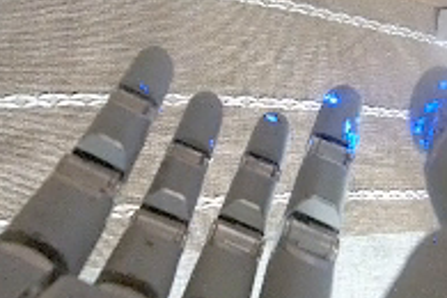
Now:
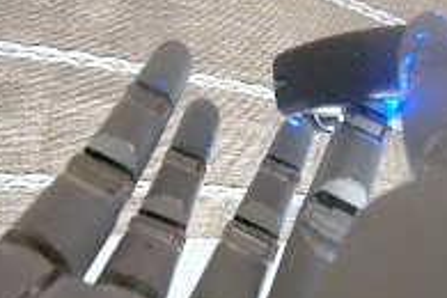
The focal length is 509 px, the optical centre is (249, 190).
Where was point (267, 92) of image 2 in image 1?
[253, 102]
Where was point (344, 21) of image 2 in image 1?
[310, 27]
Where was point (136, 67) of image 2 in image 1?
hidden
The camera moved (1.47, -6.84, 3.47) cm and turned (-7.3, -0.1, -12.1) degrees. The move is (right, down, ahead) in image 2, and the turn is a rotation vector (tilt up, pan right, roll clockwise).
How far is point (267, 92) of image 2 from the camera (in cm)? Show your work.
Same point in image 1: (253, 102)
Lens distortion: small, but non-square pixels can throw off triangulation
Estimated depth ≈ 52.9 cm
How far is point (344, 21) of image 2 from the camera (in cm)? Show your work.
Same point in image 1: (310, 27)
Lens distortion: small, but non-square pixels can throw off triangulation
Estimated depth ≈ 54.3 cm
